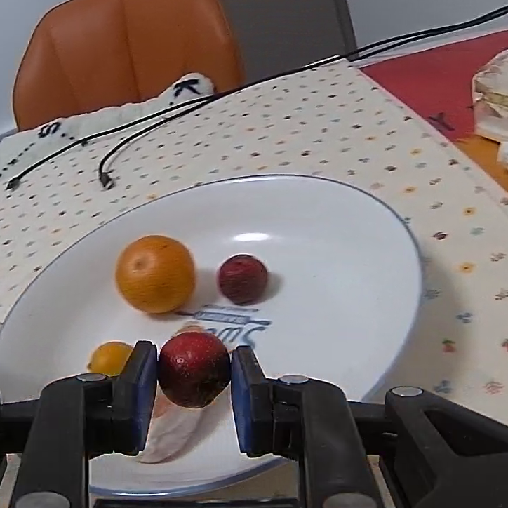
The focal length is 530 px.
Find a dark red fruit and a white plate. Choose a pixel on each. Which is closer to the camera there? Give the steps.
Dark red fruit: pixel (191, 360), depth ≈ 13.0 cm
White plate: pixel (336, 312), depth ≈ 23.7 cm
Comparison: 13.0 < 23.7
Closer to the camera: dark red fruit
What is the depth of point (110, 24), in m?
0.95
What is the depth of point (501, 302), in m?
0.21
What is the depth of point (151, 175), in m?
0.46
